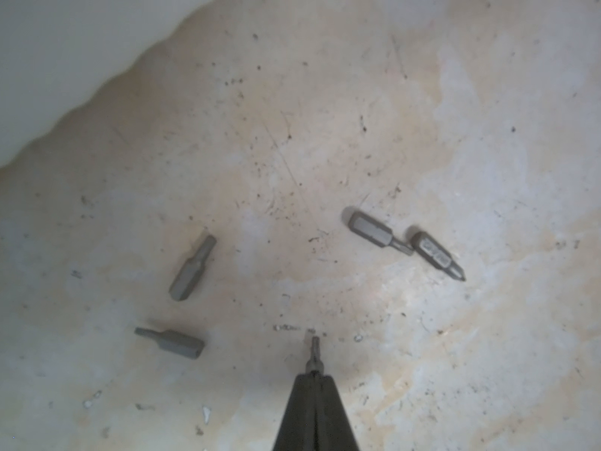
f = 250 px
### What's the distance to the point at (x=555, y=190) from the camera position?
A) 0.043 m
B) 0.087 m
B) 0.087 m

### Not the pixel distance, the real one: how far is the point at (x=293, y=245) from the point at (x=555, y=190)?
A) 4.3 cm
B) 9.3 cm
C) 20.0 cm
B) 9.3 cm

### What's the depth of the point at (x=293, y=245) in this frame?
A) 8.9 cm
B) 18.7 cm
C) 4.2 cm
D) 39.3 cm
A) 8.9 cm

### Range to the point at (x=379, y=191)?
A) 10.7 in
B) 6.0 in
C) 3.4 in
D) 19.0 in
C) 3.4 in

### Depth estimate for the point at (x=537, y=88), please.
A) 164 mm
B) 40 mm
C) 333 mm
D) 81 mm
D) 81 mm

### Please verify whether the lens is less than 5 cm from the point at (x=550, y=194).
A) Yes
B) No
B) No

